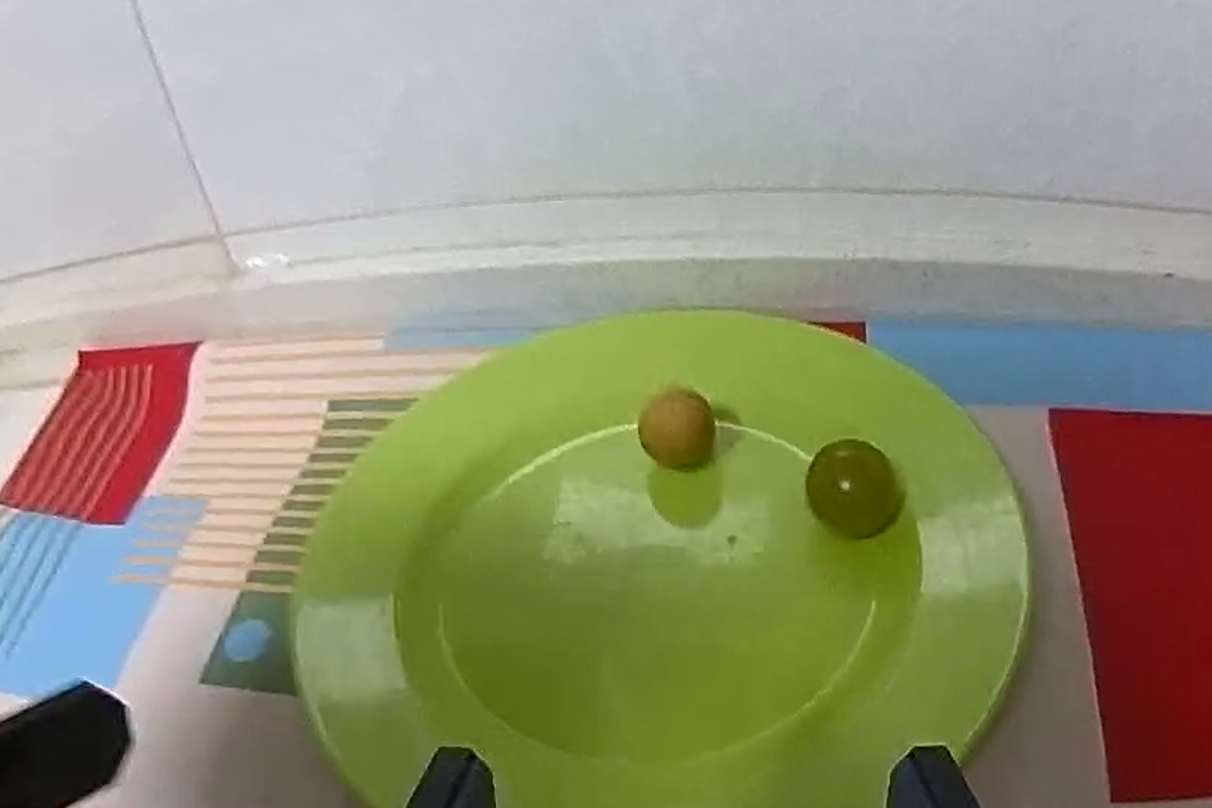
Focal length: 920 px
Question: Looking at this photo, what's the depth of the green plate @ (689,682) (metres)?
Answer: It's 0.251 m away.

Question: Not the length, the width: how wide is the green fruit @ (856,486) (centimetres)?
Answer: About 2.8 cm.

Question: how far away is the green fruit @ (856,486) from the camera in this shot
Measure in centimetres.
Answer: Close to 26.6 cm.

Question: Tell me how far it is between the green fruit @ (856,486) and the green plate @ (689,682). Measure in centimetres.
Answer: About 7.4 cm apart.

